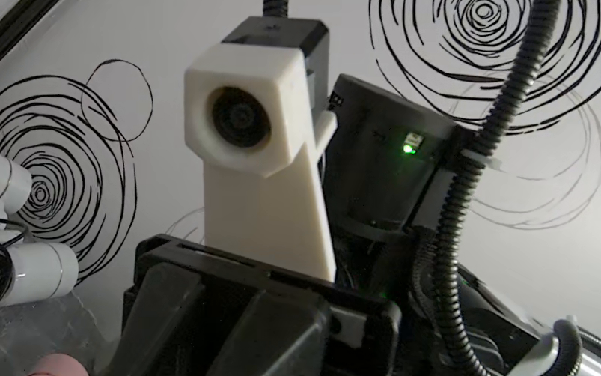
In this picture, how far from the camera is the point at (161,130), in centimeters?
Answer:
~73.4 centimeters.
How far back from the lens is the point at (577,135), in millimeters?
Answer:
~742 millimeters.
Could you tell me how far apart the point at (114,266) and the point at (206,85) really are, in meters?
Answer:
~0.668 meters.
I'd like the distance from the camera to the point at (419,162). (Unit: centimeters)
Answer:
~23.5 centimeters.
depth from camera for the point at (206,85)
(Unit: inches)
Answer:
~5.6 inches.
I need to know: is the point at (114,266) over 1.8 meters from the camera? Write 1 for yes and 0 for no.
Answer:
0
